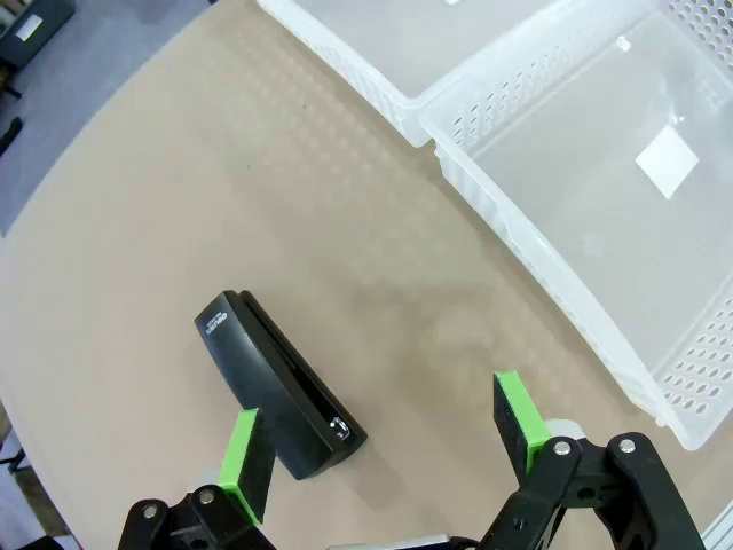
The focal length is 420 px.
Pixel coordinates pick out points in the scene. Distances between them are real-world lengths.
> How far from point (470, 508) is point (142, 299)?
~26.4 centimeters
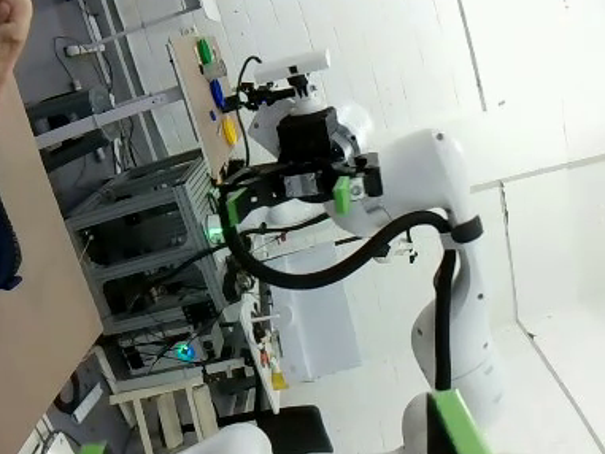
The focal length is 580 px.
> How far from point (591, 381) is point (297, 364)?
~241.1 centimeters
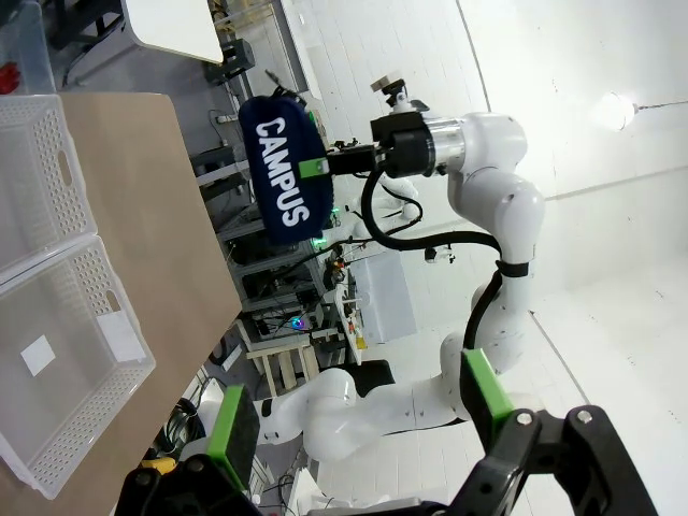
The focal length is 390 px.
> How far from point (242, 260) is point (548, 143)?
~343.7 centimeters
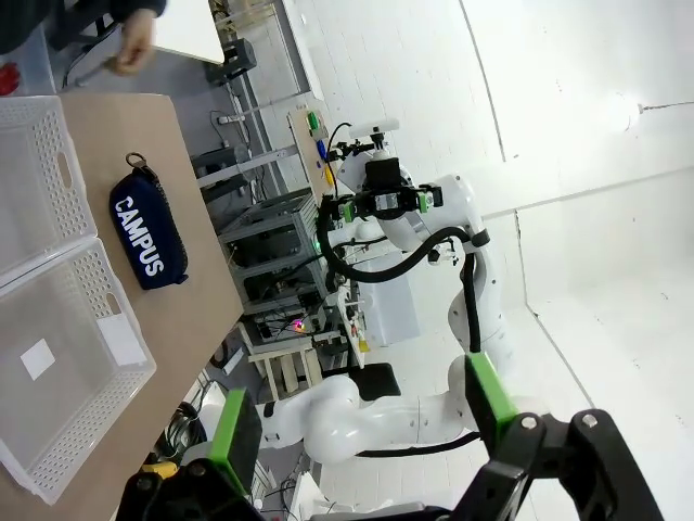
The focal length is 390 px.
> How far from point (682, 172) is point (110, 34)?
~579.3 centimeters
